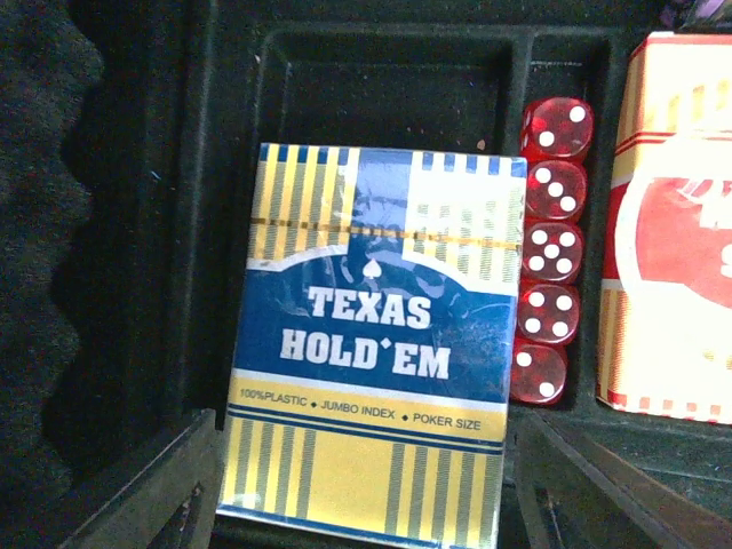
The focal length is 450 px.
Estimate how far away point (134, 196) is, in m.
0.11
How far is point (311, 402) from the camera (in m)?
0.10
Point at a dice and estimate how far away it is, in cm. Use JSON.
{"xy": [557, 122], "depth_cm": 11.5}
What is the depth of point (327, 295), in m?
0.11
